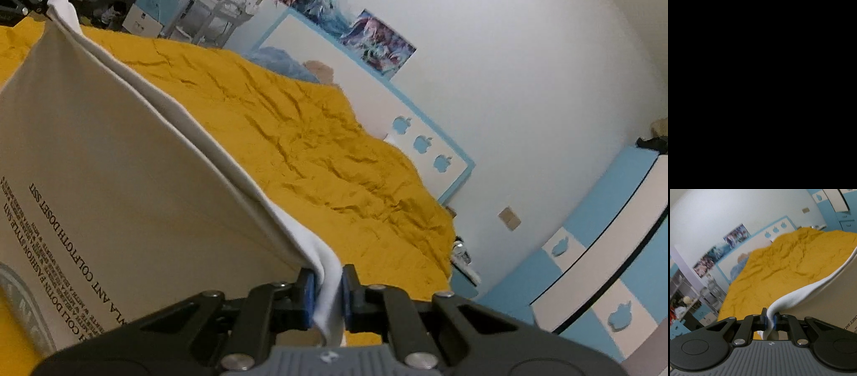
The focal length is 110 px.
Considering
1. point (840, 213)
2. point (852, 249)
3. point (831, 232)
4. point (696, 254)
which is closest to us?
point (852, 249)

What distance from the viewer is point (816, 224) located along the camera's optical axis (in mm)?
1683

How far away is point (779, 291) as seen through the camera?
636 mm

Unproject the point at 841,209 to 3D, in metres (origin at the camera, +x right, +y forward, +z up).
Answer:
(1.225, 1.070, 1.191)

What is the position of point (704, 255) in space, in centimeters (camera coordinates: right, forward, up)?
(-106.3, 168.6, 48.8)

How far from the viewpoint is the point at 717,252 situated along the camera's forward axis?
1.70m

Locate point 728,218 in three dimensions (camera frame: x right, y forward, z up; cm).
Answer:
(-62.5, 152.4, 108.3)

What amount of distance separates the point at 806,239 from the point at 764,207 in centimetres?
98.9

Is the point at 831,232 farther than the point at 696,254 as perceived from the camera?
No

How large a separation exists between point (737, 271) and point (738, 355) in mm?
1372

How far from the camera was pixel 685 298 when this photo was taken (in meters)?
1.45

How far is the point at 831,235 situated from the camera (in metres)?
0.80

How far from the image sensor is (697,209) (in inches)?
53.24

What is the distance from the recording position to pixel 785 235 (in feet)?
4.57

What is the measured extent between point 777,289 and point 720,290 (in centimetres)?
137.1

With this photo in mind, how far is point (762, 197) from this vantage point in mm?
1435

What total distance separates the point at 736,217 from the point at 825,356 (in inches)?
76.53

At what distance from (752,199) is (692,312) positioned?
227.7cm

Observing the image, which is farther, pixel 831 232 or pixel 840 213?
pixel 840 213

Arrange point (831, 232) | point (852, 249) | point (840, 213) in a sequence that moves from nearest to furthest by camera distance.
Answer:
point (852, 249)
point (831, 232)
point (840, 213)

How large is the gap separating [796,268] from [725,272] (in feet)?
4.59

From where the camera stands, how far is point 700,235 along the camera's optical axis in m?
1.55
